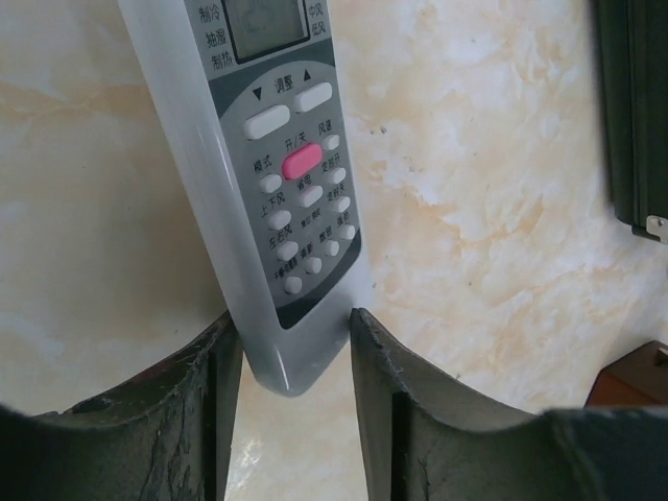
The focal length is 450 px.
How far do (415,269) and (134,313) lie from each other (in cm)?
11.4

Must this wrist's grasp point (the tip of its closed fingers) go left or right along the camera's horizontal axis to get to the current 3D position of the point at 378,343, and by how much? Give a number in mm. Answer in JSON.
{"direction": "right", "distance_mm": 23}

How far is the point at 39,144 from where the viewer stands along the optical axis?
101 mm

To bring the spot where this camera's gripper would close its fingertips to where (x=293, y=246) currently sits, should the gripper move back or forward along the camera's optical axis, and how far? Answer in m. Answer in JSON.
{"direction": "back", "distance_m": 0.031}

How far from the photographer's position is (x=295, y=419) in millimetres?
184

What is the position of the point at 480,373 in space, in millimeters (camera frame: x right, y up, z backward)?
(82, -69, -258)

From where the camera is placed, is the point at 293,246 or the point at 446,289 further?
the point at 446,289

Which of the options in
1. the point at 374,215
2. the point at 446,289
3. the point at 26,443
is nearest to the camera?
the point at 26,443

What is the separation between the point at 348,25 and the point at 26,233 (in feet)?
0.349

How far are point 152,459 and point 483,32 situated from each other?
0.174 metres

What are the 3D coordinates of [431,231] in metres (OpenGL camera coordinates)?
(0.040, 0.008, -0.191)

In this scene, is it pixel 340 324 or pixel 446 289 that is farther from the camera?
pixel 446 289

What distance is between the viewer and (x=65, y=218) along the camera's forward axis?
110 mm

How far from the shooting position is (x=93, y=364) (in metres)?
0.127

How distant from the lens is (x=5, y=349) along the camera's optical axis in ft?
0.367

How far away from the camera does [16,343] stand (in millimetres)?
113

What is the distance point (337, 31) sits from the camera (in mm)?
135

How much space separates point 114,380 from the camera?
0.434ft

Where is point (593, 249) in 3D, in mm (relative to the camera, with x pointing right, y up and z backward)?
(157, 0, -282)

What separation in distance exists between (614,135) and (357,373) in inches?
7.54

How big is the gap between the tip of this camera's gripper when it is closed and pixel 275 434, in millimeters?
63

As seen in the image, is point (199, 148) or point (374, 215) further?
point (374, 215)

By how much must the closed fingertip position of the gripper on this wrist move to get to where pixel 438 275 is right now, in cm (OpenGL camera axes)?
(5.9, 1.1, -5.6)

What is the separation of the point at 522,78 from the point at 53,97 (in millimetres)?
172

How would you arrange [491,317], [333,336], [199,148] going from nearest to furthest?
[199,148] → [333,336] → [491,317]

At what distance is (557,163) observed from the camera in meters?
0.227
